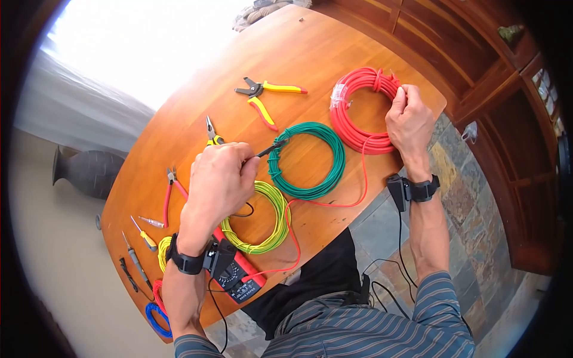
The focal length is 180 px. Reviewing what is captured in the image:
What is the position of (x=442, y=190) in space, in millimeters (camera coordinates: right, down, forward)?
(1003, 83, 888)

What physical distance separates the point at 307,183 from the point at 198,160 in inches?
7.80

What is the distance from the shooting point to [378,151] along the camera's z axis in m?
0.29

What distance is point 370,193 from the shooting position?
12.31 inches

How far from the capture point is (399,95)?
0.823 ft

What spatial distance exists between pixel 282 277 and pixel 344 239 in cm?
29.1

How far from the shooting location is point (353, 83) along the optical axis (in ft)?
1.00

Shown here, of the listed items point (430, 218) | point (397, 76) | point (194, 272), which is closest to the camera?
point (194, 272)

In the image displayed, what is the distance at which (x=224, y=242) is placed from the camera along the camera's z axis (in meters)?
0.24

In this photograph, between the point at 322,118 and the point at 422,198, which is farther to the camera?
the point at 322,118

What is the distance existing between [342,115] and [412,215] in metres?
0.23

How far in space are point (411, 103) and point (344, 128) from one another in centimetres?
12.9

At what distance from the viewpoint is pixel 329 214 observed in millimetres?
321

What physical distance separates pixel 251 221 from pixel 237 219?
1.15 inches

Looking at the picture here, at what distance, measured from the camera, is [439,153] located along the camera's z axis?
0.93 m

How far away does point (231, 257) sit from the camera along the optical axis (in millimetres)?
234

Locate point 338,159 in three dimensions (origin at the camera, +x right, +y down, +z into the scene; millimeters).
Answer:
(87, -31, 315)

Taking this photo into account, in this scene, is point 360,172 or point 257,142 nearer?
point 360,172

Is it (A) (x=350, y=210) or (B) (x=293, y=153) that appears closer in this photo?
(A) (x=350, y=210)

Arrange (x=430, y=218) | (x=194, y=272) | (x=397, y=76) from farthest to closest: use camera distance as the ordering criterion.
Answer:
(x=397, y=76) → (x=430, y=218) → (x=194, y=272)

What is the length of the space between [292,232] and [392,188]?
198mm

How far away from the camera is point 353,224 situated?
972mm

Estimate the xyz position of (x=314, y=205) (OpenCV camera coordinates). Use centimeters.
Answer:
(4.5, 5.0, 32.6)
